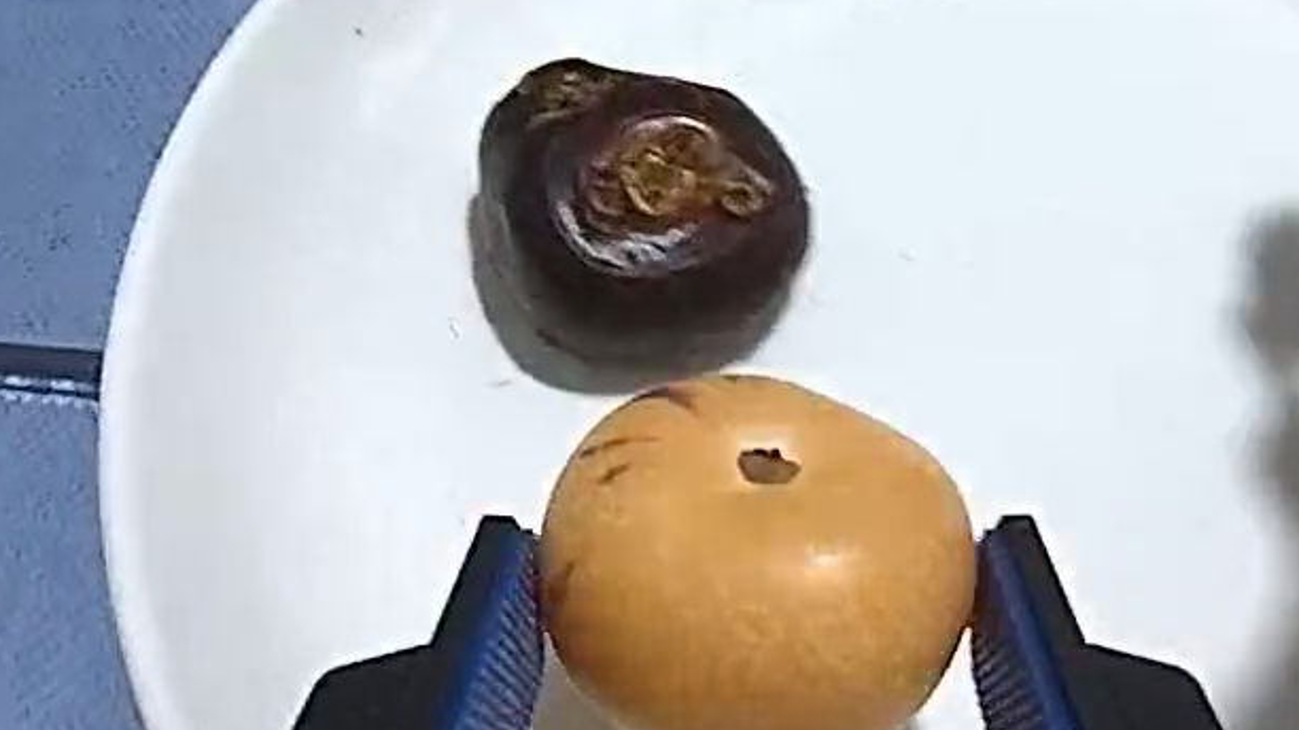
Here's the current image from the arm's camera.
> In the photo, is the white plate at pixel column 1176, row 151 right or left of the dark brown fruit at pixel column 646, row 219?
right
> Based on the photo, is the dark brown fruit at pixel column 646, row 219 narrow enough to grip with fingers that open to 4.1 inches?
yes
